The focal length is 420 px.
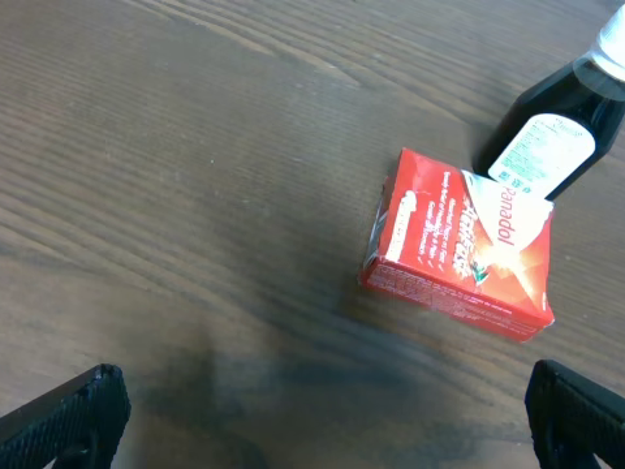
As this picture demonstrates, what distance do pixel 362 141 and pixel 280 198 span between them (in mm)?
70

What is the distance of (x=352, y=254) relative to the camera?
0.221 meters

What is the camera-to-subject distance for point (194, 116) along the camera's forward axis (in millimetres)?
249

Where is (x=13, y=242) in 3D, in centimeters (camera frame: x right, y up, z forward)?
(-13.7, -0.4, 19.4)

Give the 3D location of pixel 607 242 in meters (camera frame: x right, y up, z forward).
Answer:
(0.182, -0.005, 0.256)

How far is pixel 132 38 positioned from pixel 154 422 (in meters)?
0.234

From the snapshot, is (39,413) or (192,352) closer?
(39,413)

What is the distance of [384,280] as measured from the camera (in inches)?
7.93

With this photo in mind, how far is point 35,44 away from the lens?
256mm

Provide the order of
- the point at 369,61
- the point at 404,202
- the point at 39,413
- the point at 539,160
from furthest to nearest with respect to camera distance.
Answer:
the point at 369,61 → the point at 539,160 → the point at 404,202 → the point at 39,413

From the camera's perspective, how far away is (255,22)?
30.4cm

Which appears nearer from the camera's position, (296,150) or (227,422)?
(227,422)

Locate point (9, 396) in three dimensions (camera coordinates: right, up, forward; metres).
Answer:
(-0.117, -0.063, 0.163)

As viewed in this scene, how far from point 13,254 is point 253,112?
14.7cm

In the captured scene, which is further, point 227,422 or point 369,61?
point 369,61

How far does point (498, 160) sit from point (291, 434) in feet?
0.606

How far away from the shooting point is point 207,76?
10.55 inches

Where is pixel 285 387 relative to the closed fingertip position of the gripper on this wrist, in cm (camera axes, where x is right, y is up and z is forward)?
(-1.2, -3.2, 8.8)

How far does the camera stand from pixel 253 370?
0.604 feet

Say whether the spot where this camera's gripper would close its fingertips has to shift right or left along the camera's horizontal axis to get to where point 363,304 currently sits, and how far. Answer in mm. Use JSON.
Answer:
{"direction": "right", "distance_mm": 25}

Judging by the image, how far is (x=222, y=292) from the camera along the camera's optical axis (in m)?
0.199

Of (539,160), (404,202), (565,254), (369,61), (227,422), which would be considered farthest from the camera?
(369,61)

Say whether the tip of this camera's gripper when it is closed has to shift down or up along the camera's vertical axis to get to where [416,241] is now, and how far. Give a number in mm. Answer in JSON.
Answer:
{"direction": "up", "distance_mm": 31}

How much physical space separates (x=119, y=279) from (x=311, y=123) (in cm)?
14.4

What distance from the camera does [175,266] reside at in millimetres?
202

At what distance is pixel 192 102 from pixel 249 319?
0.460 ft

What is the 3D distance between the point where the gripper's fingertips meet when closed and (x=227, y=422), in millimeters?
95
